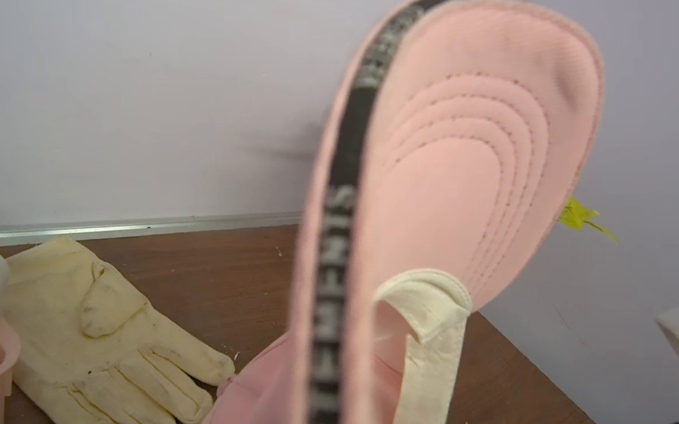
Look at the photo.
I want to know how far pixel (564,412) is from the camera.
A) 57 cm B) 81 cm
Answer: A
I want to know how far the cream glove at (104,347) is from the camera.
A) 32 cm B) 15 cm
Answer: A
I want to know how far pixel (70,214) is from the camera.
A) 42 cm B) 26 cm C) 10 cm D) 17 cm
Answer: A
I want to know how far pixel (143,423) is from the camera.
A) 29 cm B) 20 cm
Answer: A
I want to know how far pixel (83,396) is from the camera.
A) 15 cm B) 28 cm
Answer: B
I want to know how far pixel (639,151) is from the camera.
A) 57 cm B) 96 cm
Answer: A
